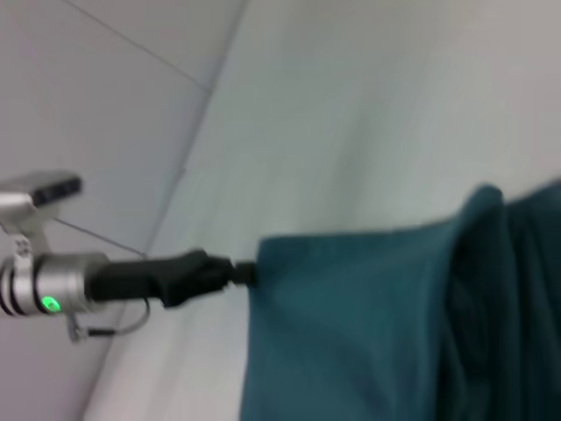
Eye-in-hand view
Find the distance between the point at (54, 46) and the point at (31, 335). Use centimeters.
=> 50.0 centimeters
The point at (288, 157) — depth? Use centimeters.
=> 67.2 centimeters
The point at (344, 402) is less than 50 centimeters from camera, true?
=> yes
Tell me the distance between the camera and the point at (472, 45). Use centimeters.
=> 46.5 centimeters
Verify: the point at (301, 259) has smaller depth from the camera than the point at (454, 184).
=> no
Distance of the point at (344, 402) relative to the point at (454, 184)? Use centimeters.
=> 18.0 centimeters
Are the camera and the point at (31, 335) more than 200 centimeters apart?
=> no
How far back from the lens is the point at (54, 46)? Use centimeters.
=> 95.1 centimeters
